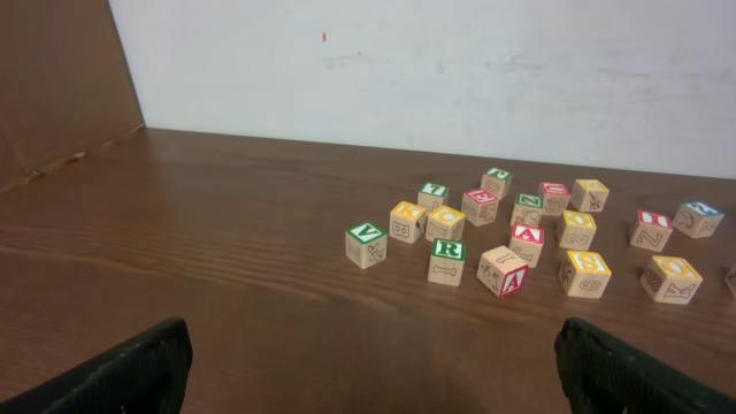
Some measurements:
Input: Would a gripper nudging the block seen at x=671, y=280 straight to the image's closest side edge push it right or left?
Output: right
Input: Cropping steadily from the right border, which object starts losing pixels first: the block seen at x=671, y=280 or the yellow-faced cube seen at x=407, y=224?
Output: the block
